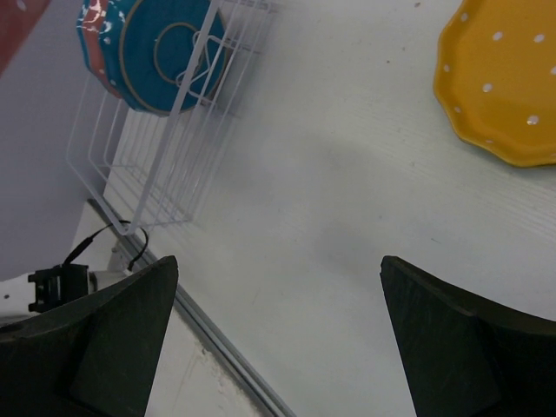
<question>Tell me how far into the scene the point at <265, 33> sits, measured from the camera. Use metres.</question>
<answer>0.508 m</answer>
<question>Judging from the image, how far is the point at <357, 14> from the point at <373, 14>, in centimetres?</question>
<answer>2.3 cm</answer>
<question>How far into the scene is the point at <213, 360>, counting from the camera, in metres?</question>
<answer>0.509 m</answer>
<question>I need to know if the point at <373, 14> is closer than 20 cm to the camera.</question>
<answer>nope</answer>
